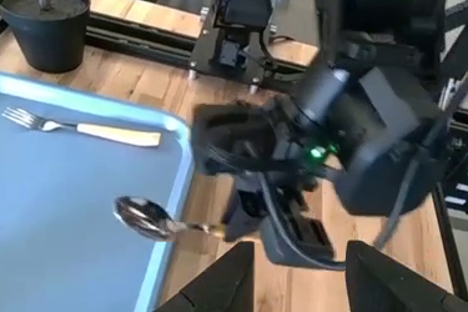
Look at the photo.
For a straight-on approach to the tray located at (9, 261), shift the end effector 0.284 m to the left and 0.159 m down.
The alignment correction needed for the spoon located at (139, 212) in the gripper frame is 0.122 m to the left and 0.081 m down.
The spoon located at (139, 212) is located 0.266 m from the end effector's fingertips.
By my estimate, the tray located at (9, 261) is 0.422 m from the camera.
